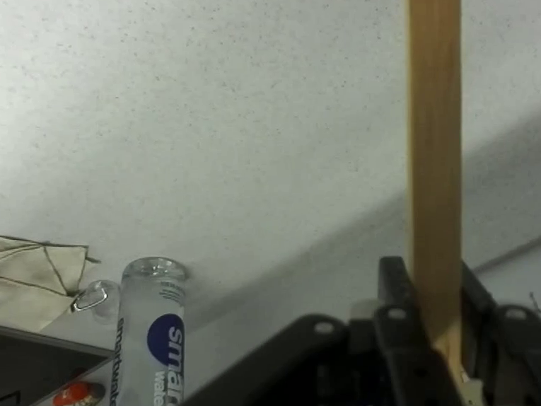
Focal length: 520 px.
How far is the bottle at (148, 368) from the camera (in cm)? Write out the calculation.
Physical size ~ 7.0 cm
Edge pixels: (114, 366), (184, 372)
Size in pixels = sqrt((184 - 114)**2 + (372 - 366)**2) = 70 px
Distance = focal length * physical size / size in pixels = 520 * 7.0 / 70 = 52.0 cm
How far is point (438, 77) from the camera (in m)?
0.128
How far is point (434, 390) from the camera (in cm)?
9.2
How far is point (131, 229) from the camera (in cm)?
56.0
